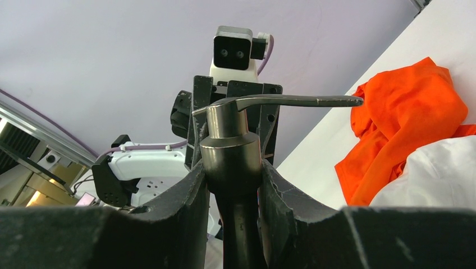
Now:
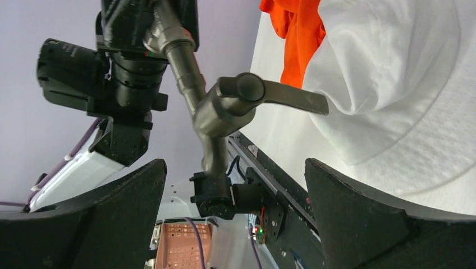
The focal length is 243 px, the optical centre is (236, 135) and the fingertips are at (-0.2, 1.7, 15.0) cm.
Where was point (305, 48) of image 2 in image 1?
[377, 174]
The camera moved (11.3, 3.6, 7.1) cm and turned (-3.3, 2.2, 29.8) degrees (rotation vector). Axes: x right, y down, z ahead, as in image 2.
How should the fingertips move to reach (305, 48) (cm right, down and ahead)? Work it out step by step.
Same point in image 1: (377, 174)
Lens distortion: small
With the camera's turn undone = (377, 174) rotated by (3.3, -2.2, -29.8) degrees = (362, 89)
Shift in x = 362 - 305 = 57 px
Pixels from centre = 362 - 236 = 126 px
Depth = (focal length * move right - pixels from centre * move ahead) / shift = (243 * 11.3 - 126 * 7.1) / 57 = (2745.9 - 894.6) / 57 = 1851.3 / 57 = 32.5 cm
Right of the camera = (x - centre x) * depth / focal length = (305 - 236) * 32.5 / 243 = 9.2 cm
Down from the camera = (y - centre y) * depth / focal length = (48 - 135) * 32.5 / 243 = -11.6 cm
Offset = (right, down, depth) - fingertips = (9.2, -11.6, 32.5) - (-0.2, 1.7, 15.0) = (9.4, -13.3, 17.5) cm
Between the fingers? no
